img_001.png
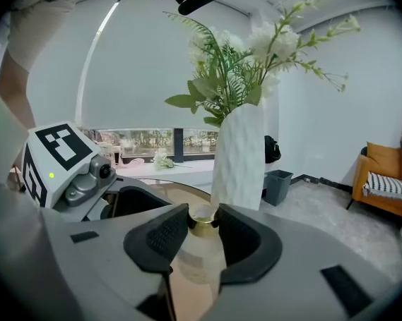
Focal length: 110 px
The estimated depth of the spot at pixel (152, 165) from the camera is 76.6 cm.
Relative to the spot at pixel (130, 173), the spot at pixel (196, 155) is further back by 40.7 cm.
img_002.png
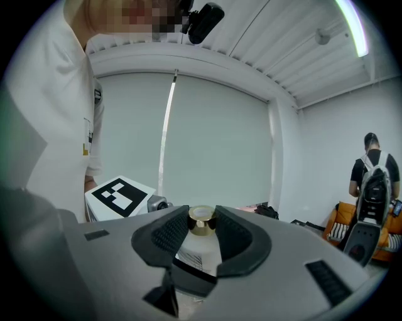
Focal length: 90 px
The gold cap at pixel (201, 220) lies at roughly 9.9 cm from the camera.
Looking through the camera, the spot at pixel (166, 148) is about 103.5 cm away.
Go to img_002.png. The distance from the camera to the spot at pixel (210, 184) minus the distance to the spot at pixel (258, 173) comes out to -22.7 cm.
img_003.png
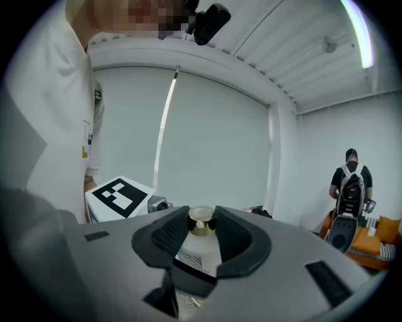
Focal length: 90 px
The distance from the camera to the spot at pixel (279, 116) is 135.0 cm.
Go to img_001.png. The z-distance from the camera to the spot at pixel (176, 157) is 87.1 cm.
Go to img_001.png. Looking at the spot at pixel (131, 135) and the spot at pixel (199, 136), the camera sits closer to the spot at pixel (131, 135).
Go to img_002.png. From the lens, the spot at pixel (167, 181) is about 102.3 cm away.
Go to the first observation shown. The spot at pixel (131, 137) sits 80.2 cm from the camera.
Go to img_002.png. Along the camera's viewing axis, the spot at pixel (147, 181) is 96.2 cm out.
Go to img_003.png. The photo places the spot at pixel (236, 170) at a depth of 128.1 cm.
